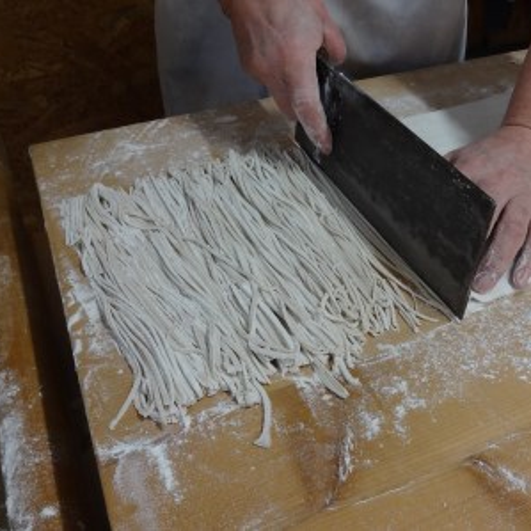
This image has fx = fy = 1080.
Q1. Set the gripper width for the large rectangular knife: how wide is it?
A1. 3.8 inches

